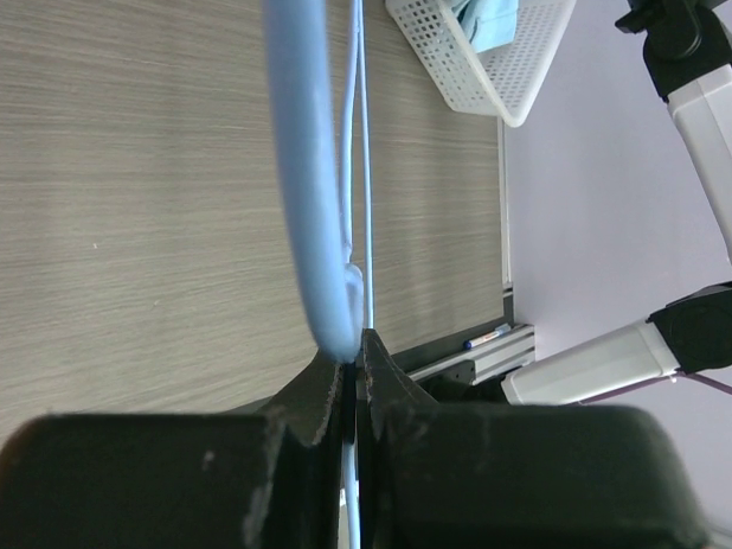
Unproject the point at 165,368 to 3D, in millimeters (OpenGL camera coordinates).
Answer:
(-185, -86, -425)

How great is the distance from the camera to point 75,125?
1.213 feet

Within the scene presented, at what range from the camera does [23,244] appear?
34.9 cm

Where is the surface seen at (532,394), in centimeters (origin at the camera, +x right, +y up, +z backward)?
(19.6, -14.1, -54.6)

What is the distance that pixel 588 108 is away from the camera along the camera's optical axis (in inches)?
30.65

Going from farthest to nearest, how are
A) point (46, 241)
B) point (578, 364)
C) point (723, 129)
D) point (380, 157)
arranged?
point (380, 157) → point (578, 364) → point (723, 129) → point (46, 241)

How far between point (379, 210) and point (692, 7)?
367 mm

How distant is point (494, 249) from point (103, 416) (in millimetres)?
806

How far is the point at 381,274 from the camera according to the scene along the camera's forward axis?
24.19 inches

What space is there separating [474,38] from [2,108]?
0.58 meters

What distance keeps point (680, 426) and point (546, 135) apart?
535mm

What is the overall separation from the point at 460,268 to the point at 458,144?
0.634 ft

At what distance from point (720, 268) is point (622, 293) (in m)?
0.14

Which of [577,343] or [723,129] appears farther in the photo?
[577,343]

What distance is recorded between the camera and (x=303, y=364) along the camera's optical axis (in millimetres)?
533

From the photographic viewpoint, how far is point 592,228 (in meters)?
0.80

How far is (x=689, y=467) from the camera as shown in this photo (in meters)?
0.74

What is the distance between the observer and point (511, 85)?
68.7cm

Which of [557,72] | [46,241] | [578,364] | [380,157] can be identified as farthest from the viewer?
[557,72]

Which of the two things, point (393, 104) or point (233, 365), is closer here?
point (233, 365)

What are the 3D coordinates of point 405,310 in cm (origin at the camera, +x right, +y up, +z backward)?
(5.5, -4.9, -64.9)

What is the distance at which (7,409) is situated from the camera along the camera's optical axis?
1.136 ft

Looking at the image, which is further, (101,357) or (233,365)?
(233,365)
